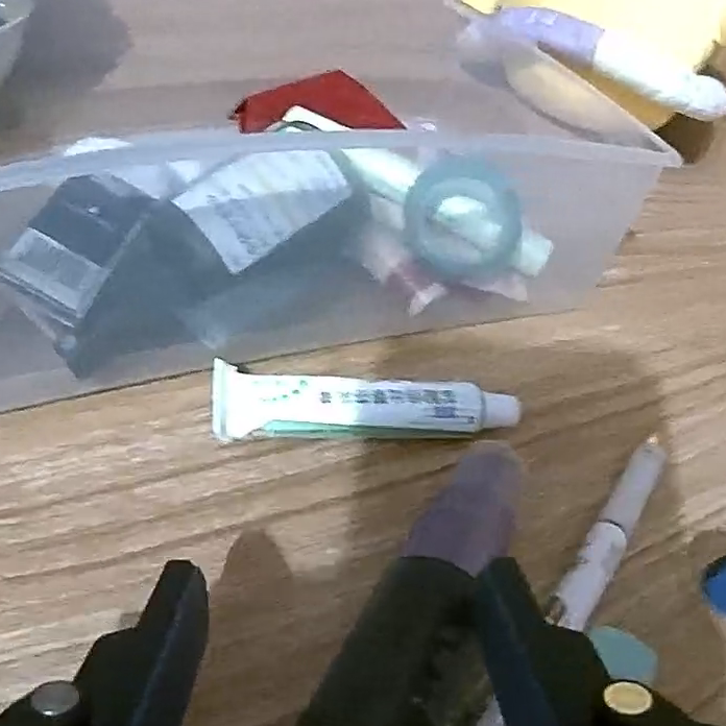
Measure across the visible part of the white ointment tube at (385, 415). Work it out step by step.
True size ≈ 8.5 cm
Endpoints: (209, 399), (509, 427)
Apparent size = √((509 - 209)² + (427 - 399)²) = 301 px
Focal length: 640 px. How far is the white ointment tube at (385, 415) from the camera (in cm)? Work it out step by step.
Distance = focal length · true size / apparent size = 640 · 8.5 / 301 = 18.1 cm
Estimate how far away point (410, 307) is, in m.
0.20
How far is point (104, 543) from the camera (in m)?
0.14
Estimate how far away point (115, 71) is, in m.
0.23
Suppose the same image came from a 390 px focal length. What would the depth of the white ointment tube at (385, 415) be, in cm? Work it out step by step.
Distance = focal length · true size / apparent size = 390 · 8.5 / 301 = 11.0 cm
